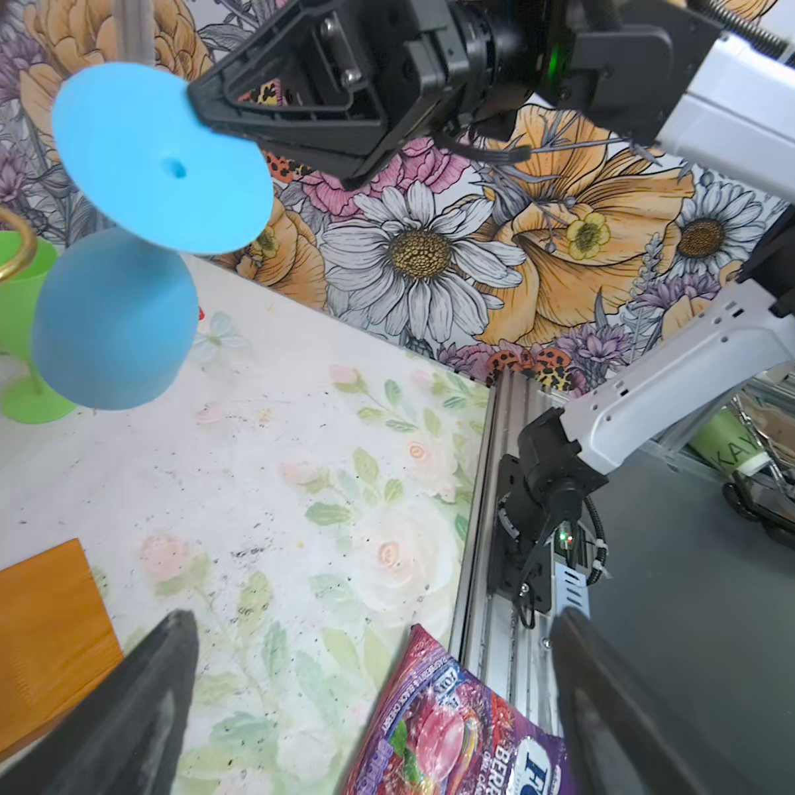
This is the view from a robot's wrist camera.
[request] How far is the purple candy bag at [451, 741] beyond where the jaws currently end, along the gripper axis in mm?
[reply] Still 133 mm.
[request] In the end effector's frame, what is the left/right and up/down move toward the purple candy bag at [451, 741] in mm?
[reply] Translate 58 mm to the right and 306 mm down.
